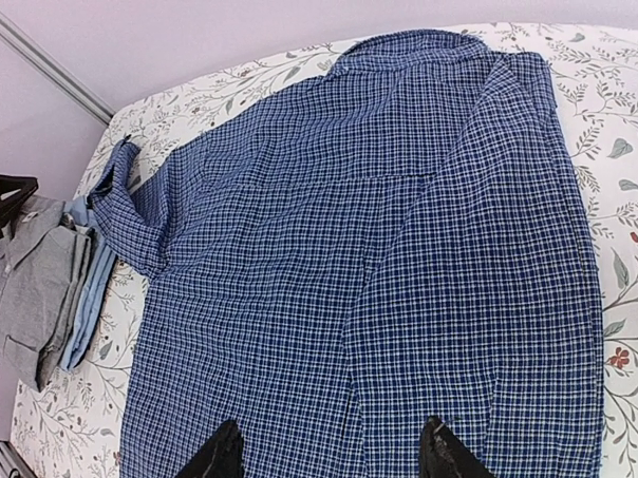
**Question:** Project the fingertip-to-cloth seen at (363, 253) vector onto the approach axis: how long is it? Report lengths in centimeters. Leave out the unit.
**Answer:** 20.4

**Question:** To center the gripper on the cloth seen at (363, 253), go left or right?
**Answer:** right

